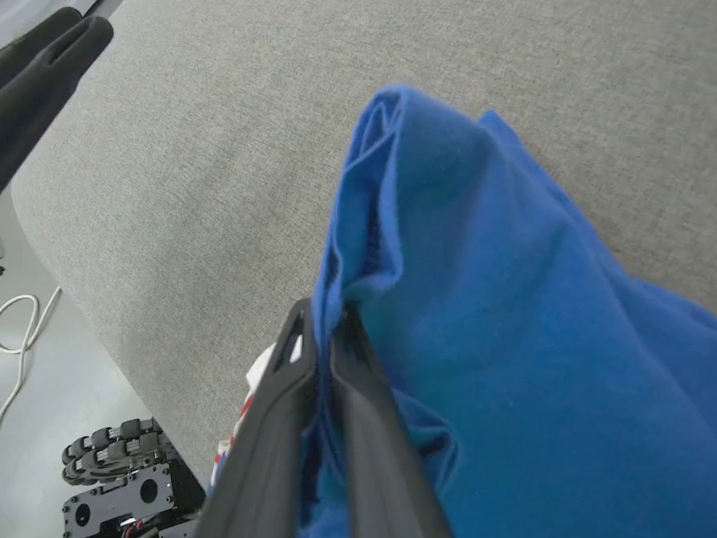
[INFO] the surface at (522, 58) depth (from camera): 191 millimetres.
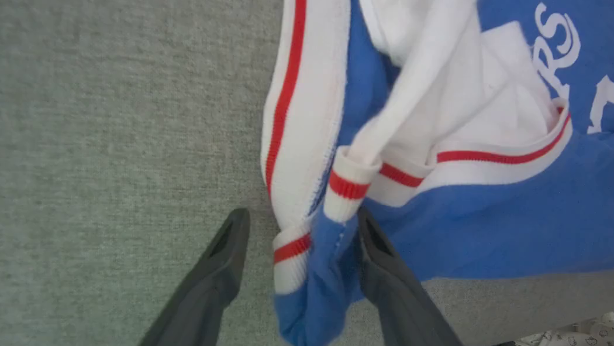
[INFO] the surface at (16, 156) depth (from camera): 86 millimetres.
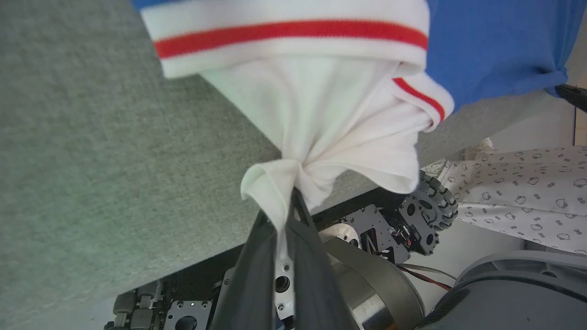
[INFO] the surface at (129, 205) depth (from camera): 84 millimetres.
